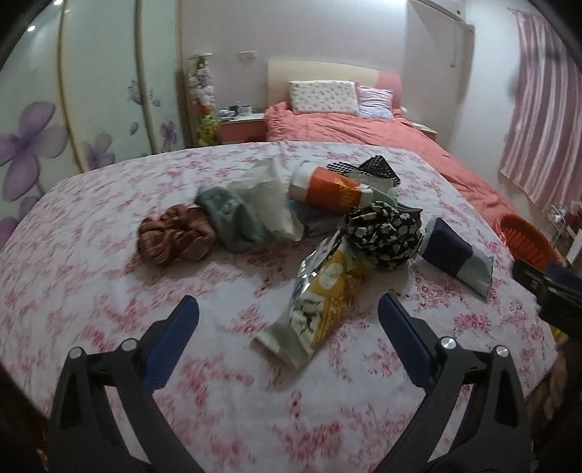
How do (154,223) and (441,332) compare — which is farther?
(154,223)

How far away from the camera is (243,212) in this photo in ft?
0.722

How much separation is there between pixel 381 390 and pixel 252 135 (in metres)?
2.096

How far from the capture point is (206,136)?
196.2 centimetres

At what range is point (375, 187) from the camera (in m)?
0.289

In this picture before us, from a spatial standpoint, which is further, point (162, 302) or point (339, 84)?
point (339, 84)

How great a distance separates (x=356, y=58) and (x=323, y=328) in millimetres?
2595

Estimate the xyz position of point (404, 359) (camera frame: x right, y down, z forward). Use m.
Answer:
(0.051, 0.054, 0.079)

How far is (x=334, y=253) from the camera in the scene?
18.2cm

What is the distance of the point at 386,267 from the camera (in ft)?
0.669

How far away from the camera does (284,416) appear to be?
114 millimetres

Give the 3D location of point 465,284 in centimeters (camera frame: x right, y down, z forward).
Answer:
(20.0, 5.3, 19.3)

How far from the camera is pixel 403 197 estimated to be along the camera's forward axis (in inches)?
12.63

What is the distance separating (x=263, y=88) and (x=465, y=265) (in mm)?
2330

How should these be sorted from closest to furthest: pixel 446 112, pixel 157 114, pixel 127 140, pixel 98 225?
pixel 98 225 < pixel 127 140 < pixel 157 114 < pixel 446 112

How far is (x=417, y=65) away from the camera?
5.658 ft

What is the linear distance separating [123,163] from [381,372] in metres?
0.678

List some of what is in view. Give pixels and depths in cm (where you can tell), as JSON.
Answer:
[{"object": "nightstand", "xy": [241, 125], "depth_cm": 182.7}, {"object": "teal cloth", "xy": [228, 218], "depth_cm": 22.3}, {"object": "crumpled clear plastic bag", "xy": [265, 196]}, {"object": "brown scrunchie", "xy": [170, 237], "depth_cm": 20.1}, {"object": "floral sheet", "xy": [91, 291]}]
